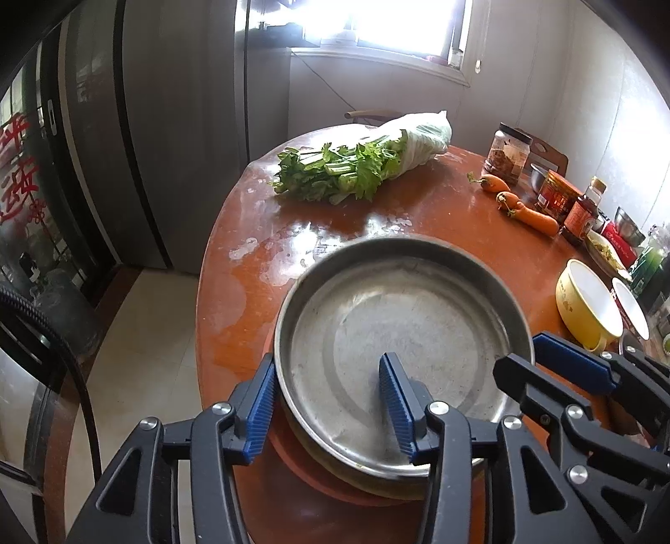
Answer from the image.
1. Are the camera and the steel plate @ (401, 334) separated by more than 90 mm? Write 1 for yes and 0 for no.
1
2. Are the camera and the spot at (347, 387) separated by more than 200 mm? Write 1 for yes and 0 for no.
0
3. Are the camera and the spot at (464, 132) separated by more than 500 mm? Write 1 for yes and 0 for no.
1
4. Are the camera and the spot at (350, 114) separated by more than 600 mm? Write 1 for yes and 0 for no.
1
